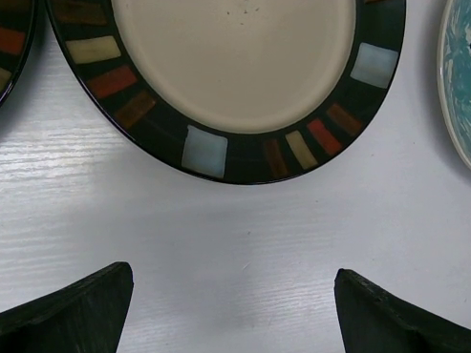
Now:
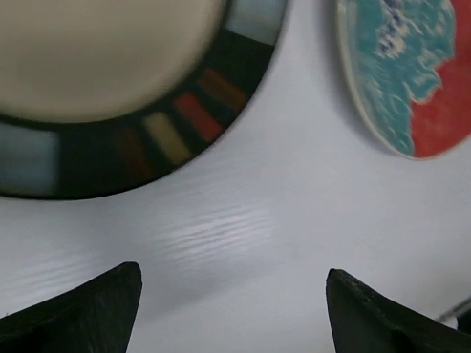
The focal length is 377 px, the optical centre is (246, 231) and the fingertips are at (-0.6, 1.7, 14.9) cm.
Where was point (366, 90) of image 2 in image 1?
[462, 130]
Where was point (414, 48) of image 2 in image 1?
out of view
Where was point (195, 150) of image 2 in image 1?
[320, 160]
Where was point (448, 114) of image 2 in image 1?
out of view
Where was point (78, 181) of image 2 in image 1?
[237, 172]
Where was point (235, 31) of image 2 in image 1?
[357, 78]
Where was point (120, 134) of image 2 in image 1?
[269, 143]
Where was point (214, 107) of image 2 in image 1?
[337, 131]
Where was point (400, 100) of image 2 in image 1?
out of view
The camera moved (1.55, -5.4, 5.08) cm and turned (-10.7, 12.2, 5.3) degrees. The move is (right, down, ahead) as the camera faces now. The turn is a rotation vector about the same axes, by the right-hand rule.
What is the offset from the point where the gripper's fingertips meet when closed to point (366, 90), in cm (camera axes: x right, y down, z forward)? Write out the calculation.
Same point in image 1: (462, 130)
Lens distortion: small
With the camera's turn undone = (462, 130) rotated by (10.7, -12.2, -5.3) degrees = (364, 47)
Disparity in y = 47 - 90 = -43 px
Pixels from centre = 47 - 231 = -184 px
Depth = (focal length * move down - pixels from centre * move ahead) / disparity = (377 * (-5.4) - (-184) * 5.08) / (-43) = (-2035.8 - (-934.72)) / (-43) = -1101.08 / (-43) = 25.6 cm
Right of the camera = (x - centre x) * depth / focal length = (366 - 246) * 25.6 / 377 = 8.1 cm
Down from the camera = (y - centre y) * depth / focal length = (90 - 231) * 25.6 / 377 = -9.6 cm
Offset = (right, down, depth) - fingertips = (8.1, -9.6, 25.6) - (-0.6, 1.7, 14.9) = (8.7, -11.3, 10.7) cm
Between the fingers? no
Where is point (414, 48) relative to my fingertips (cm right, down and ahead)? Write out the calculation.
Same point in image 1: out of view, so can't triangulate
Depth ~ 27.2 cm
Right of the camera ~ 12.3 cm
Down from the camera ~ -13.4 cm
Offset = (right, down, depth) - fingertips = (12.3, -13.4, 27.2) - (-0.6, 1.7, 14.9) = (12.9, -15.1, 12.3) cm
Between the fingers? no
